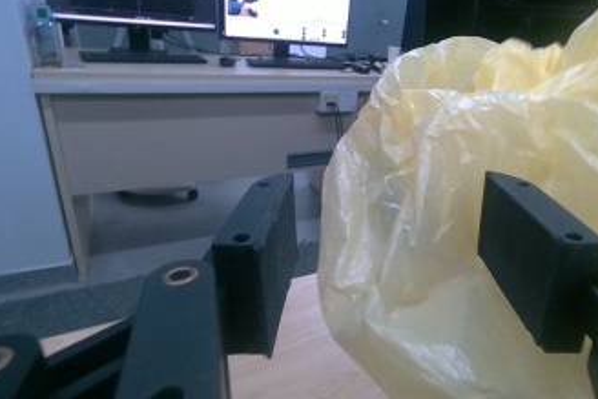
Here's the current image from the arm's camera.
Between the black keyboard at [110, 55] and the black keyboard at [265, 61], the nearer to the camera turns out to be the black keyboard at [110, 55].
